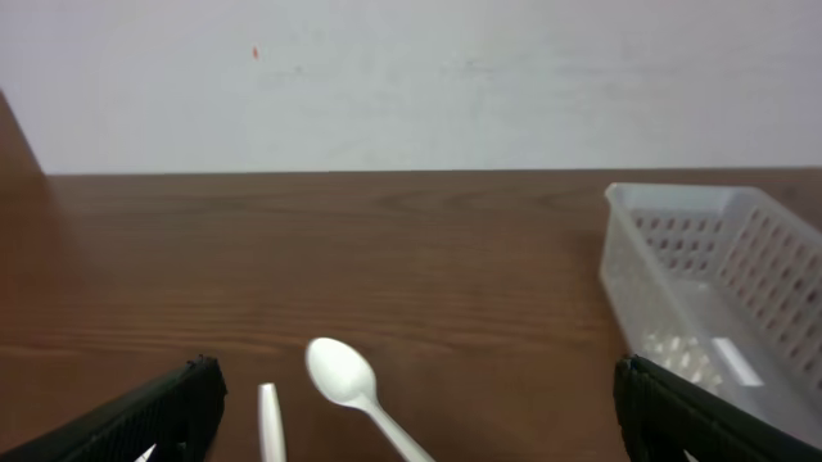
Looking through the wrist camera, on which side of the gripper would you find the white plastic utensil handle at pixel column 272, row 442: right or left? Left
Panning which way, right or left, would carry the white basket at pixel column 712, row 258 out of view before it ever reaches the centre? Left
